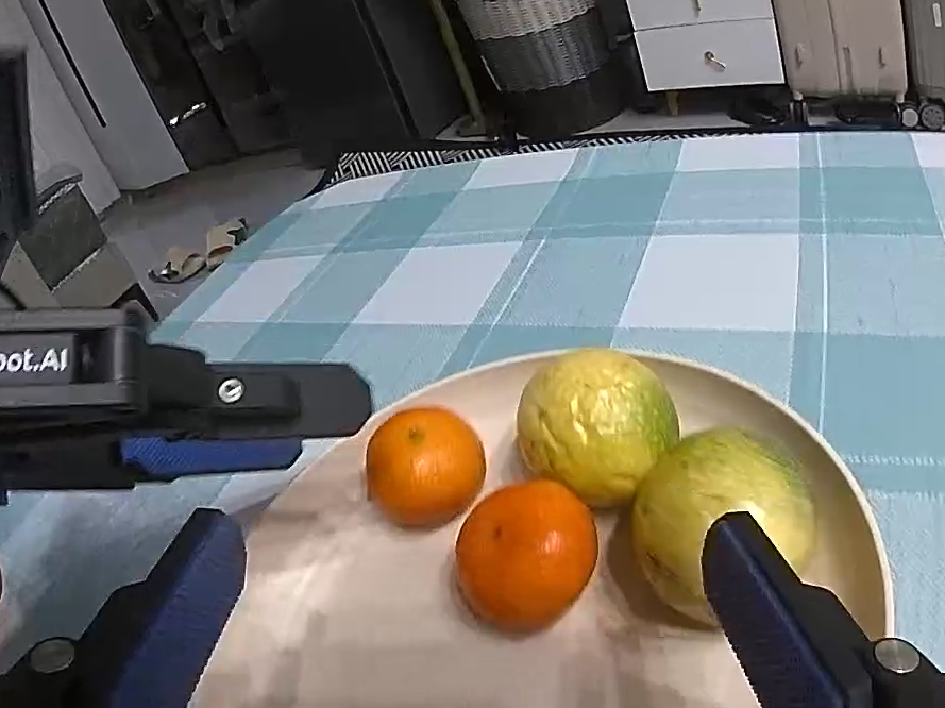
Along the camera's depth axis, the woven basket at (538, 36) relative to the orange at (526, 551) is farther.
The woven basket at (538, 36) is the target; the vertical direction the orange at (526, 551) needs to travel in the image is up.
